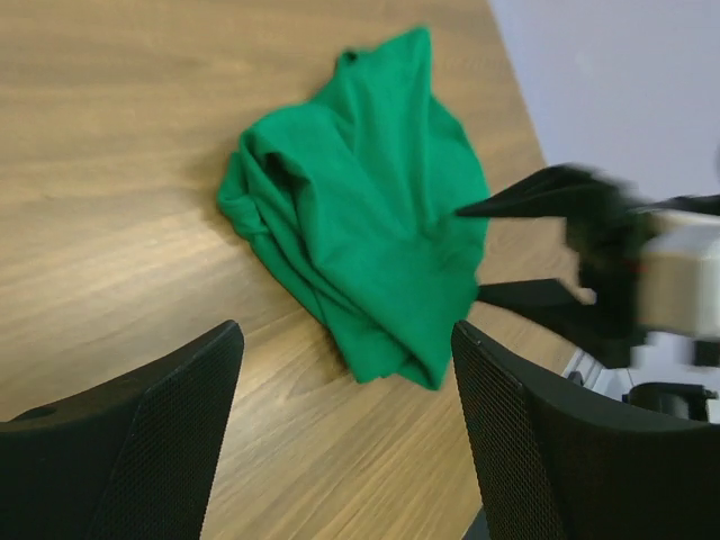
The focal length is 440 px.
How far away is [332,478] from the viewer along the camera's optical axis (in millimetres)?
275

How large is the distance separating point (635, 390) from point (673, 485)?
48.0 cm

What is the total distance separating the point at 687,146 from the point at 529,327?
356mm

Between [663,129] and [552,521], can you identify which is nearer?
[552,521]

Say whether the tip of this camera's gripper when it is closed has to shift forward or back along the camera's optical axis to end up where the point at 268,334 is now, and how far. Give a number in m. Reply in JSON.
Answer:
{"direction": "forward", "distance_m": 0.114}

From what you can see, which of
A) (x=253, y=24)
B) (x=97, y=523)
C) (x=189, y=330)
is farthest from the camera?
(x=253, y=24)

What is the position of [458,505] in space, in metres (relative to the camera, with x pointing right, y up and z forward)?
(0.078, -0.188, 0.357)

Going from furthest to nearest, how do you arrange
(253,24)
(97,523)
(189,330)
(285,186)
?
(253,24), (285,186), (189,330), (97,523)

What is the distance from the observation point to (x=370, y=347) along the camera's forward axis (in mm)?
299

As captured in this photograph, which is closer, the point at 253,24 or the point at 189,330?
the point at 189,330

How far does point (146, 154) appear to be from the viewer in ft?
0.762

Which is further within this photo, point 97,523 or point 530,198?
point 530,198

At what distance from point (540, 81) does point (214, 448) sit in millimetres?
732

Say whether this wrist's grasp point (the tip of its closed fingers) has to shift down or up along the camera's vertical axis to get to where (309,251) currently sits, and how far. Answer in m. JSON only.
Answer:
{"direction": "up", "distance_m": 0.031}

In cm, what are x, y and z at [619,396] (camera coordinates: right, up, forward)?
(40.8, -19.2, 69.6)

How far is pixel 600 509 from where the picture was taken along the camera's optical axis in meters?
0.061

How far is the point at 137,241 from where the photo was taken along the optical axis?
0.220m

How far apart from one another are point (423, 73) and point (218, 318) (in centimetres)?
28.3

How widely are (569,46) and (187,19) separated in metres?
0.591

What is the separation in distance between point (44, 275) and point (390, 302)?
195 millimetres

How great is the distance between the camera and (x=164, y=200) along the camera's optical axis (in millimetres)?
234

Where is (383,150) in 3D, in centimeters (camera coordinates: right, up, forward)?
(1.5, 9.8, 34.2)

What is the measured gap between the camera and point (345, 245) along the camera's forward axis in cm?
30.8

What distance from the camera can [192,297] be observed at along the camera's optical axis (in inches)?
9.24

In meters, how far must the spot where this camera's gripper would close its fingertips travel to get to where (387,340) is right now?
0.164

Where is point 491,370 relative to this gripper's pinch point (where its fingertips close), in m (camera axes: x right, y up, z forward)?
(0.037, -0.006, -0.044)

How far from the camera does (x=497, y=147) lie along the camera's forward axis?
21.98 inches
